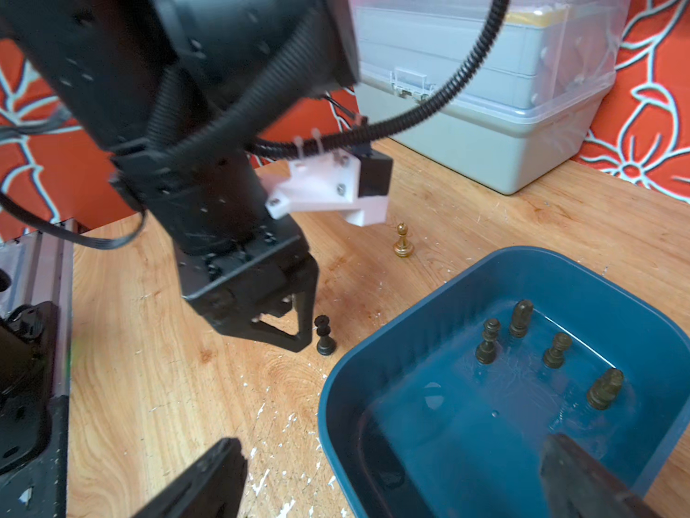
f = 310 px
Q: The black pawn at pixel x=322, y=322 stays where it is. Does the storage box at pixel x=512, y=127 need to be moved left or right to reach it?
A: Left
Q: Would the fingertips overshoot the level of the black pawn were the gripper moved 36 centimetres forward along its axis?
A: Yes
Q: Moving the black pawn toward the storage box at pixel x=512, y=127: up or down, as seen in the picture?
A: Up
